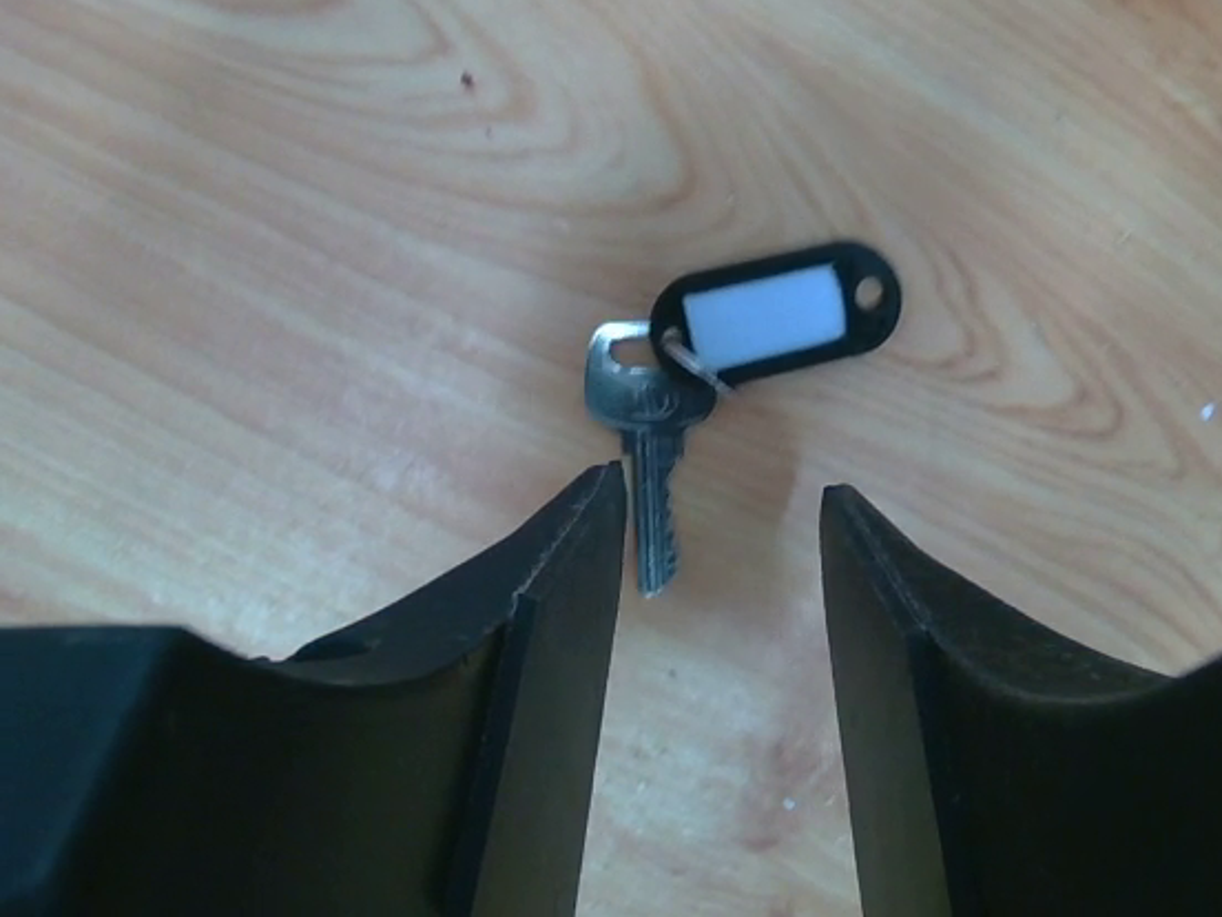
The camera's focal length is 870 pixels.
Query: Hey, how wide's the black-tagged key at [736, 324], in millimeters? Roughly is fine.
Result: 22 millimeters
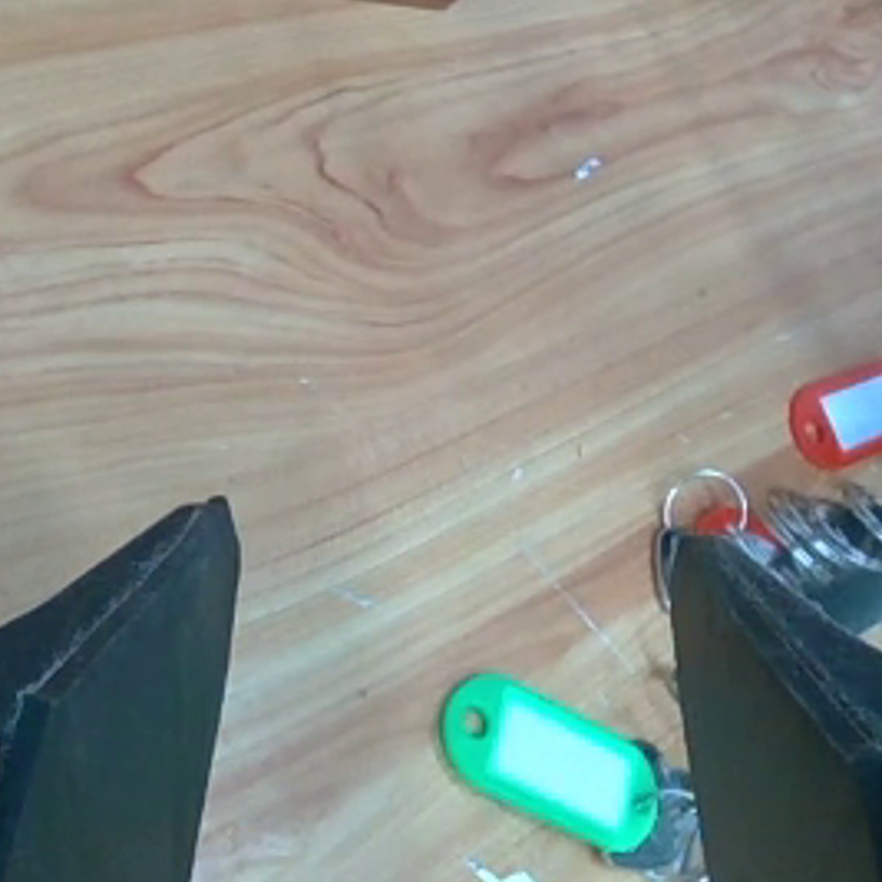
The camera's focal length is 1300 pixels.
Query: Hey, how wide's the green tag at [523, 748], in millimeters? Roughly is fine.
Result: 21 millimeters
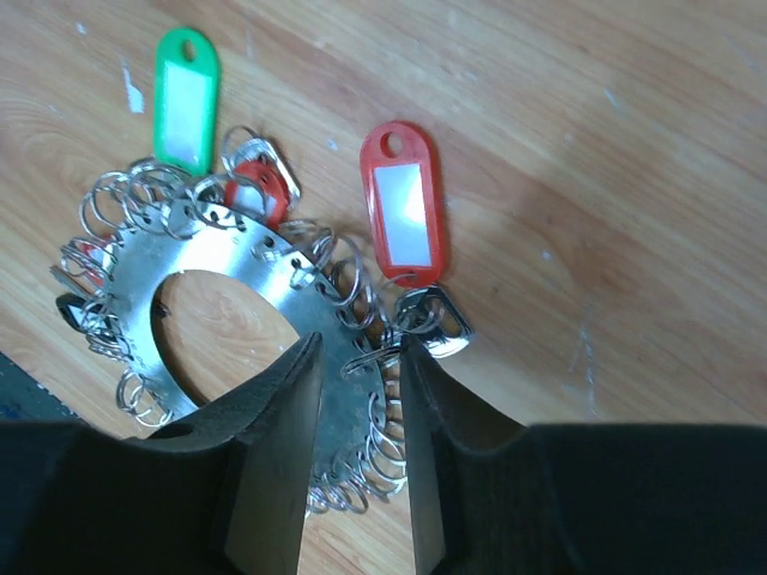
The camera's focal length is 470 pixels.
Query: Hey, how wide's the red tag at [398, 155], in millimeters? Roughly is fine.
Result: 22 millimeters
